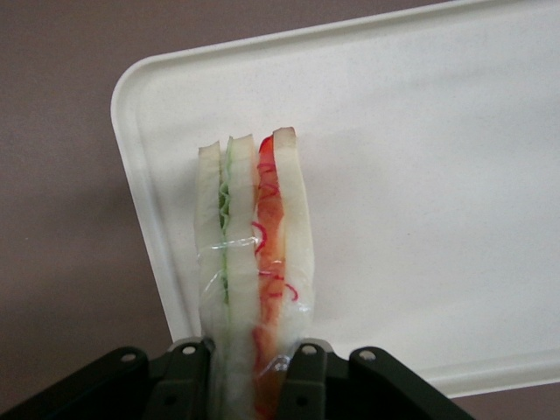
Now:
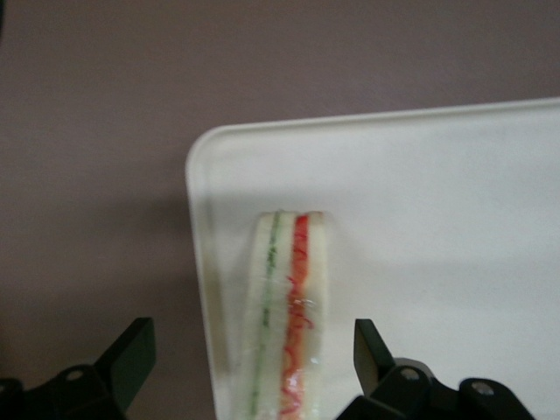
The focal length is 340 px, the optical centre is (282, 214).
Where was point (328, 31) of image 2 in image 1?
out of view
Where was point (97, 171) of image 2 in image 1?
[5, 129]
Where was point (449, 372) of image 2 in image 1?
[440, 318]
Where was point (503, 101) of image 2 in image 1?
out of view
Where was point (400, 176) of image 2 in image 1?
[368, 100]
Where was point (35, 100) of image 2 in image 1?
out of view
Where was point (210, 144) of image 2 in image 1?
[138, 82]
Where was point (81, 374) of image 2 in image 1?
on the gripper
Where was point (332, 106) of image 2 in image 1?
[280, 21]
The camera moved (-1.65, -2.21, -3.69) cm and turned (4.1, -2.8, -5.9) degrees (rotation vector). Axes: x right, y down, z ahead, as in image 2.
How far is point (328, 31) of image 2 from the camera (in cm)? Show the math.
In image 1: out of view, so can't triangulate
Depth ≈ 24.4 cm
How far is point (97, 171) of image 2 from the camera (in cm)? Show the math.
In image 1: (5, 129)
Lens distortion: small
With the camera's turn undone = (5, 129) rotated by (-4.1, 2.8, 5.9) degrees = (44, 131)
Parallax in x = 44 - 97 = -53 px
Pixels from centre = 44 - 282 = -238 px
Depth = (focal length · move right - pixels from centre · move ahead) / parallax = (340 · (-1.65) - (-238) · (-3.69)) / (-53) = (-561 - 878.22) / (-53) = -1439.22 / (-53) = 27.2 cm
